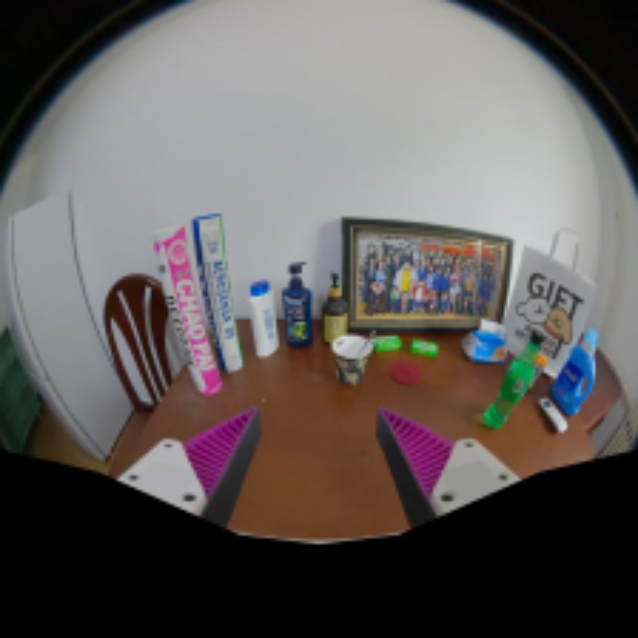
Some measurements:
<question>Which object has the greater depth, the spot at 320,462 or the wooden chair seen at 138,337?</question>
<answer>the wooden chair seen at 138,337</answer>
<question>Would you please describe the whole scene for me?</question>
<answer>Various household items, including several bottles, two tall printed tubes, a patterned cup and a paper gift bag, are arranged on a table against a plain white wall. A framed group photo stands toward the back, and a chair is on the left. Two gripper jaws with purple ribbed pads reach in from the bottom of the view.</answer>
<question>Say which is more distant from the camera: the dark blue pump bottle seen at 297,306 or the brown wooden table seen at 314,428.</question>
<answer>the dark blue pump bottle</answer>
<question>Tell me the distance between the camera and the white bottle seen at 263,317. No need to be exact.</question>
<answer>roughly 0.63 m</answer>
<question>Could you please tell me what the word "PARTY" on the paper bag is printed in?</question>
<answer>The bag actually says "GIFT", in dark letters.</answer>
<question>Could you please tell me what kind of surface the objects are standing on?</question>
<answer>They are standing on a brown wooden table.</answer>
